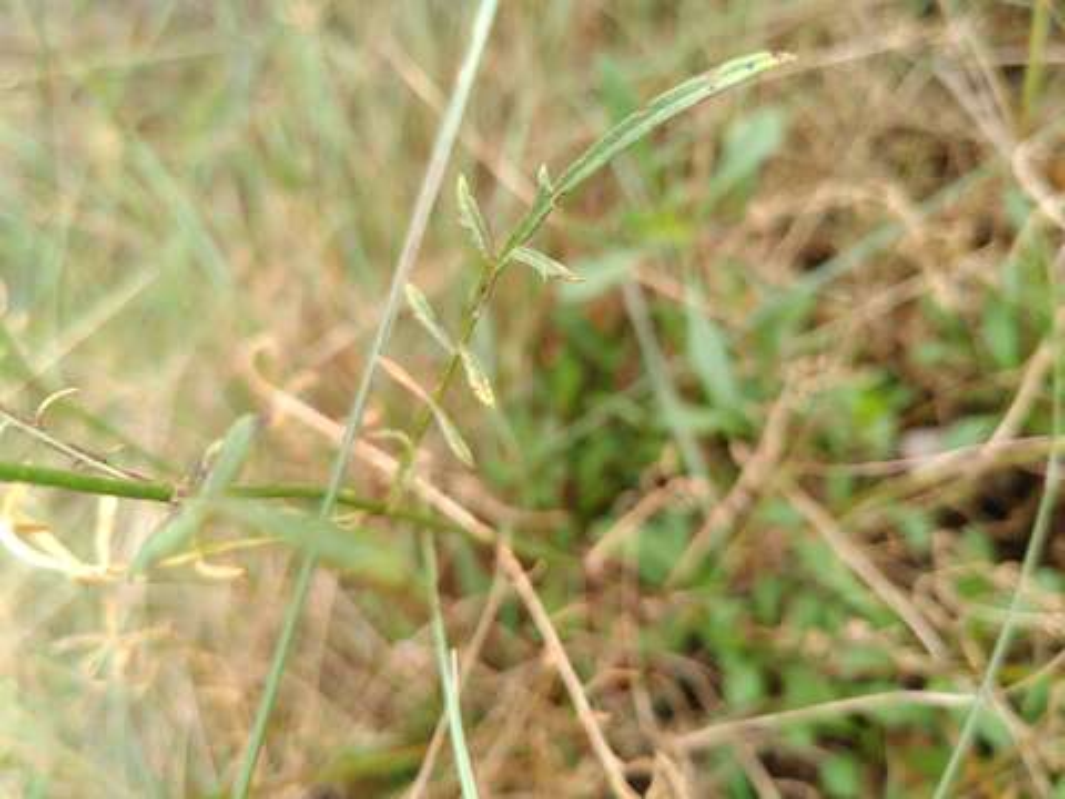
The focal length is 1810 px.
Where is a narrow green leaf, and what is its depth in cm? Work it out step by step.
Position in the image: (664, 114)
Edges: (555, 191), (786, 54)
Size in pixels = sqrt((786 - 555)**2 + (191 - 54)**2) = 269 px
True size ~ 3.5 cm
Distance from the camera = focal length * true size / size in pixels = 1810 * 3.5 / 269 = 23.6 cm
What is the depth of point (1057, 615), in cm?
33.7
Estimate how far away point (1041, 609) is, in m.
0.342
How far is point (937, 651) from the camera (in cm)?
34.5
